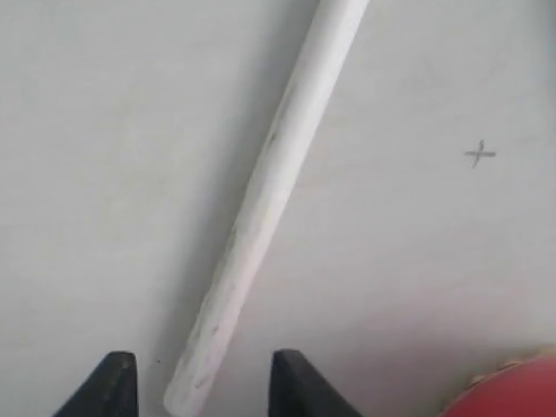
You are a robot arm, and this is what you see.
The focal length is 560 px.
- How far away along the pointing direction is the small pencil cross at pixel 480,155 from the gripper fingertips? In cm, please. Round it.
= 8
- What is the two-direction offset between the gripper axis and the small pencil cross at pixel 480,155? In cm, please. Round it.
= 9 right and 3 up
